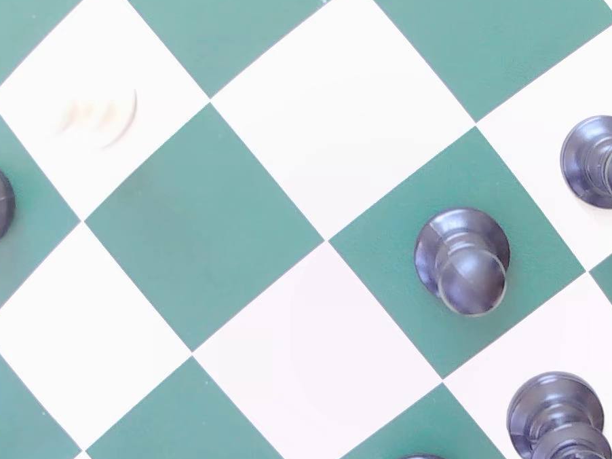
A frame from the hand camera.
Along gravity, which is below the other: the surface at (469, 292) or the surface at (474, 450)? surface at (474, 450)
